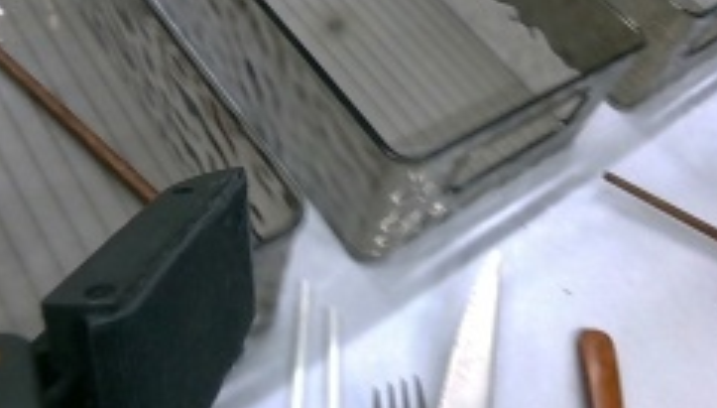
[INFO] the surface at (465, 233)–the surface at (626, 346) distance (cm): 9
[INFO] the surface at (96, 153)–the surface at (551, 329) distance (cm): 21
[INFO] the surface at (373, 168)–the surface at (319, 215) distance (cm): 7
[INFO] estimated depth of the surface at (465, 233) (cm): 30
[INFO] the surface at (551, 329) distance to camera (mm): 280
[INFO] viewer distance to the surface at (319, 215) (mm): 291
